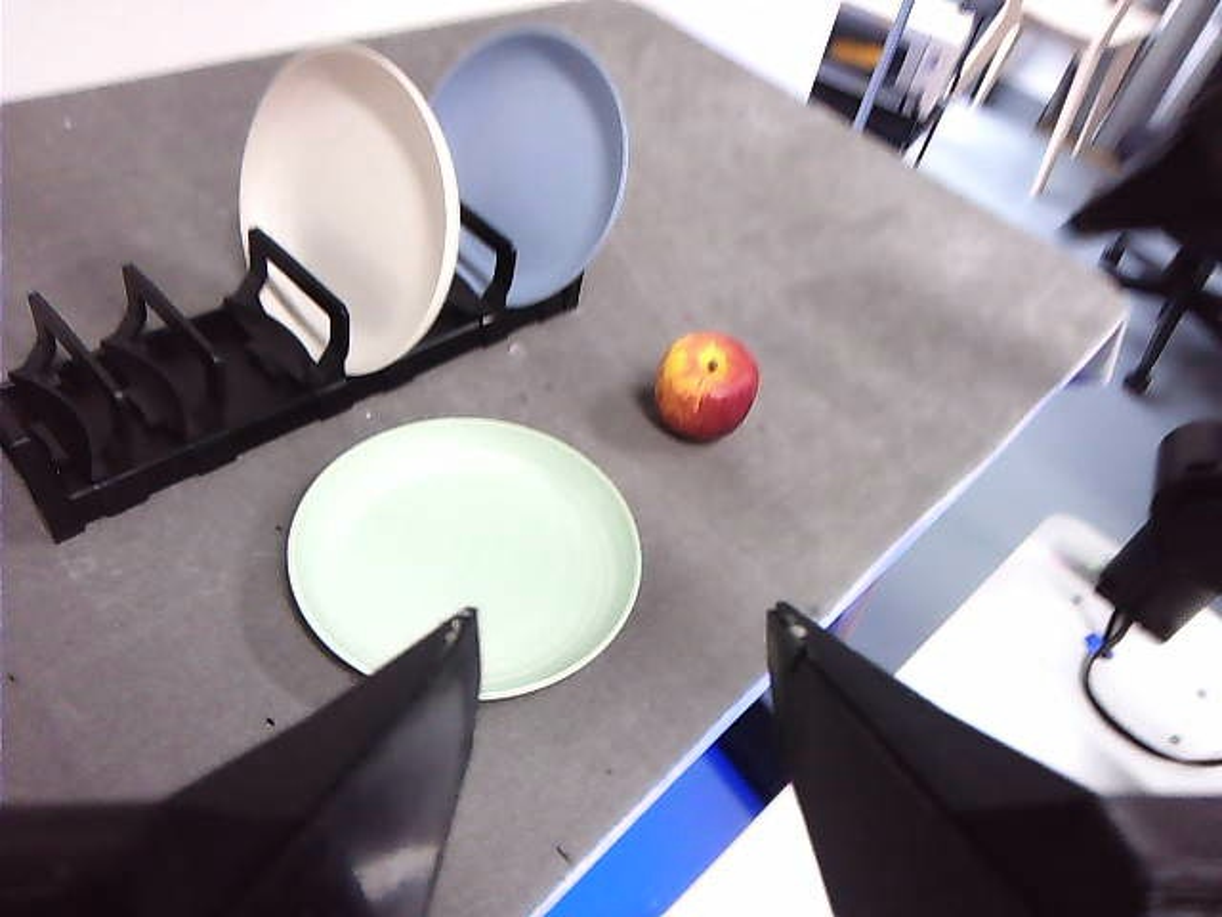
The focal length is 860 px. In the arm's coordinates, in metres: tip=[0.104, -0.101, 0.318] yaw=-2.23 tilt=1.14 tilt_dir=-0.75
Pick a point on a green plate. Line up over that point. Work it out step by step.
Green plate: pixel (466, 553)
Going straight down, the gripper lands: below the image
Error right in the image ≈ -0.037 m
Error up in the image ≈ 0.251 m
Image right, in the arm's axes = (cos(yaw), sin(yaw)) = (cos(-2.23), sin(-2.23)) = (-0.612, -0.790)
Image up, in the arm's axes = (-sin(yaw), cos(yaw)) = (0.790, -0.612)
Move = error right × image right + error up × image up = -0.037 × (-0.612, -0.790) + 0.251 × (0.790, -0.612) = (0.221, -0.124) m
New position = tip + move = (0.104, -0.101) + (0.221, -0.124) = (0.325, -0.225) m
Distance to move = √(0.221² + (-0.124)²) = 0.253 m
Lined up already (within 0.02 m)? 0.253 ≥ 0.02, so no
